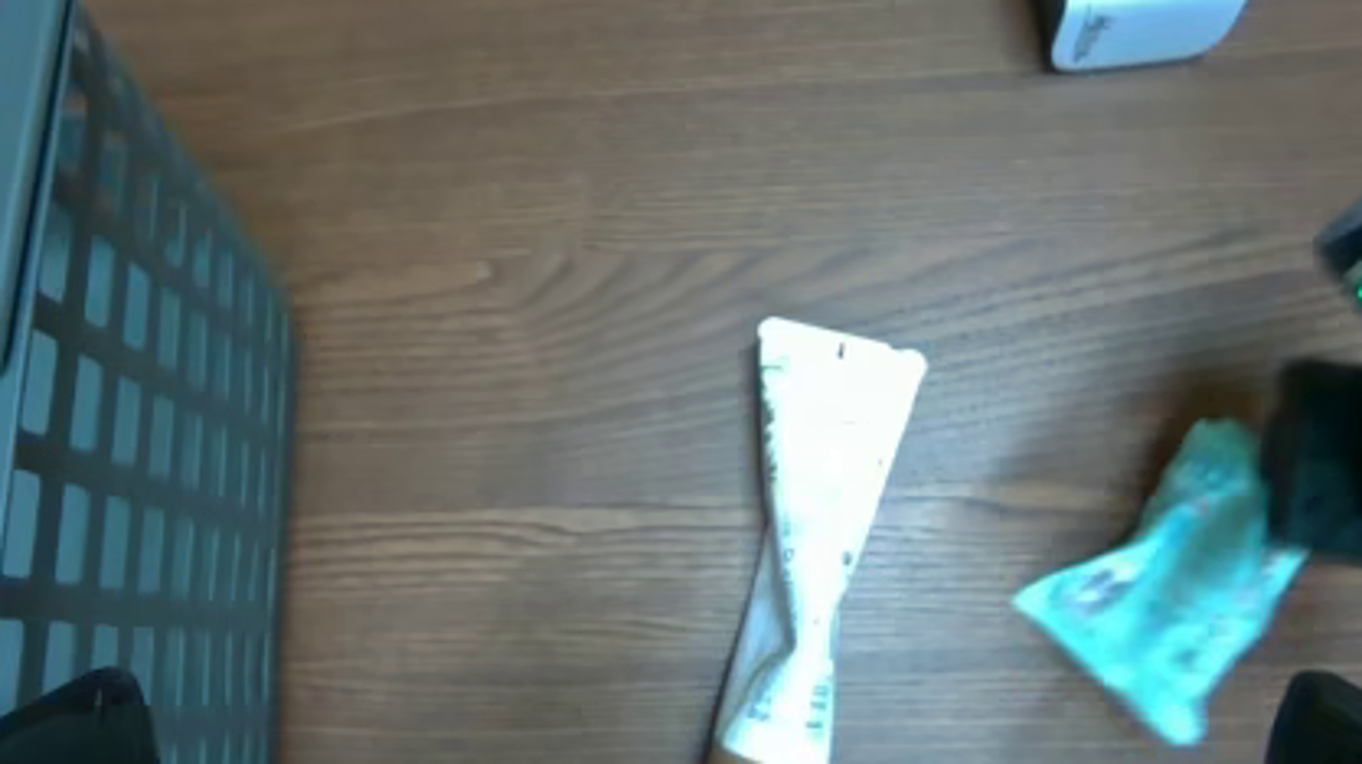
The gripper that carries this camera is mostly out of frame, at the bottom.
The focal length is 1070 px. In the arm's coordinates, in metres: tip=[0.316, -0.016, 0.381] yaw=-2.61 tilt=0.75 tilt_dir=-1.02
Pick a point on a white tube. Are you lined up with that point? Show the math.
White tube: pixel (841, 380)
Going straight down, the gripper lands at: (702, 688)
Offset right in the image: about 0.061 m
Offset up in the image: about 0.131 m
Image right, in the arm's axes = (cos(yaw), sin(yaw)) = (cos(-2.61), sin(-2.61)) = (-0.862, -0.507)
Image up, in the arm's axes = (-sin(yaw), cos(yaw)) = (0.507, -0.862)
Move = offset right * image right + offset up * image up = 0.061 * (-0.862, -0.507) + 0.131 * (0.507, -0.862) = (0.014, -0.144) m
New position = tip + move = (0.316, -0.016) + (0.014, -0.144) = (0.330, -0.160) m
Length of the move = sqrt(0.014^2 + (-0.144)^2) = 0.145 m
Lined up (within 0.02 m)? 0.145 >= 0.02, so no
